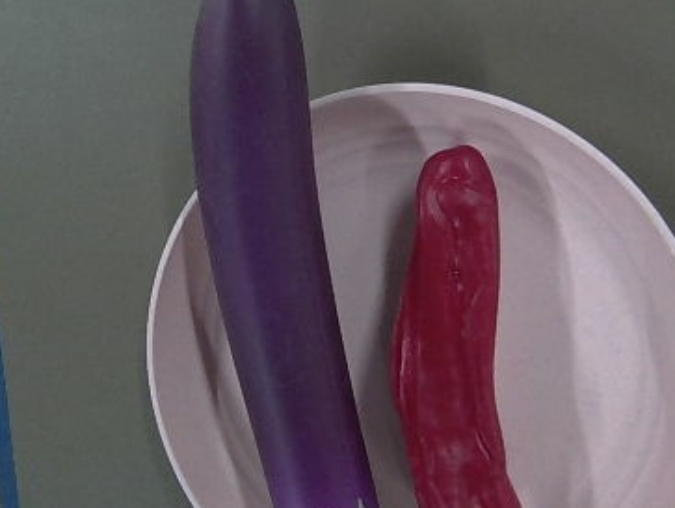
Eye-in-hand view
### What distance is the point at (581, 475) from the camera at? Tell me briefly.
From the viewpoint of this photo, the point at (581, 475) is 0.32 m away.

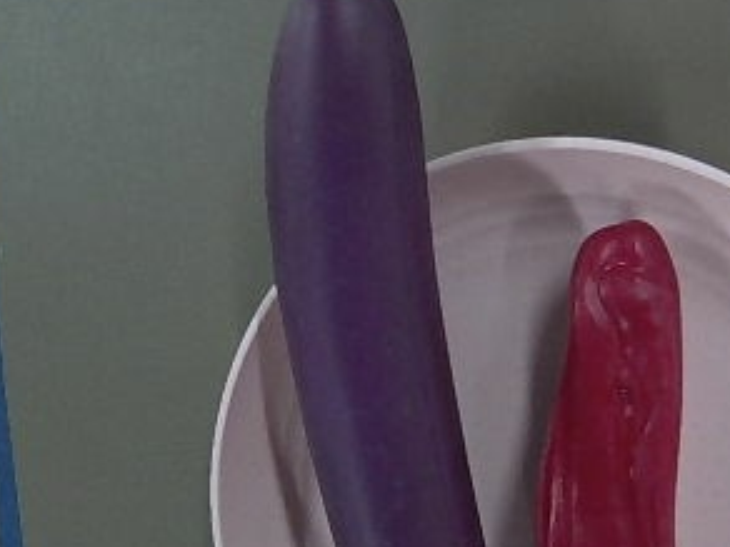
### What distance is the point at (343, 6) from the camera at? Tell me briefly.
From the viewpoint of this photo, the point at (343, 6) is 0.27 m away.

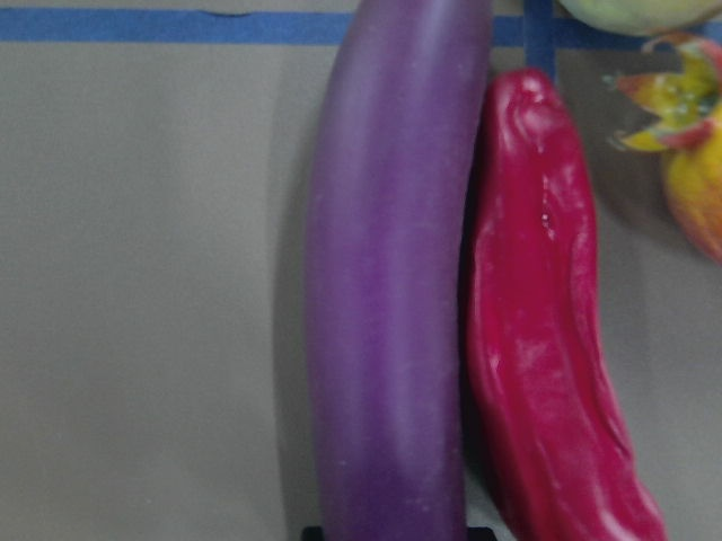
### What distance is the point at (590, 258) from the camera at? Tell me briefly.
From the viewpoint of this photo, the point at (590, 258) is 0.14 m away.

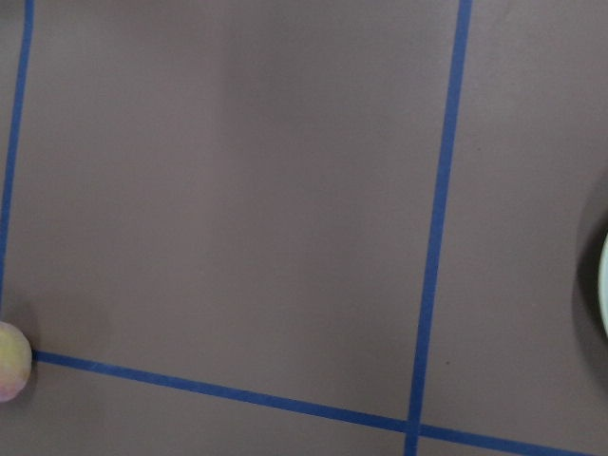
### What distance is the point at (87, 318) from the camera at? Tell me briefly.
From the viewpoint of this photo, the point at (87, 318) is 0.40 m away.

